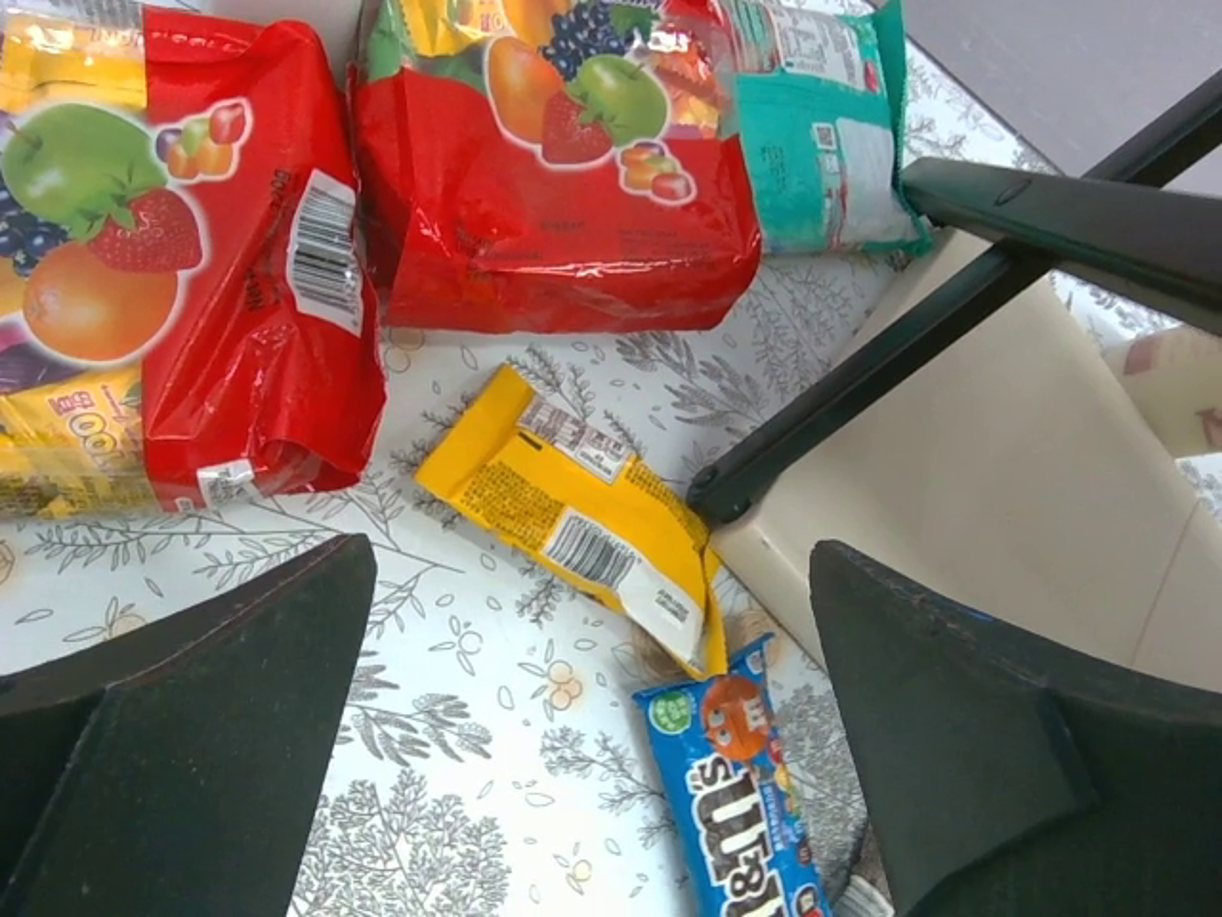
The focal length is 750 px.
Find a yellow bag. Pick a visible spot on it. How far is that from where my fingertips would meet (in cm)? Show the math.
Where the fingertips would meet: pixel (589, 556), depth: about 14.9 cm
Yellow bag: pixel (520, 467), depth: about 26.4 cm
Forward = object depth - fingertip depth = 26.4 - 14.9 = 11.5 cm
Right of the fingertips: about -2.5 cm
Down from the fingertips: about -1.7 cm
Total distance = sqrt(forward^2 + right^2 + down^2) = sqrt(11.5^2 + (-2.5)^2 + (-1.7)^2) = 11.9 cm
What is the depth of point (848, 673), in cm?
12.7
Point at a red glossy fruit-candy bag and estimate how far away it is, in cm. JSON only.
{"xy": [548, 153], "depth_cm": 25.1}
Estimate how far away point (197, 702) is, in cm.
8.6
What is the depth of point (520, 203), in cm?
24.2
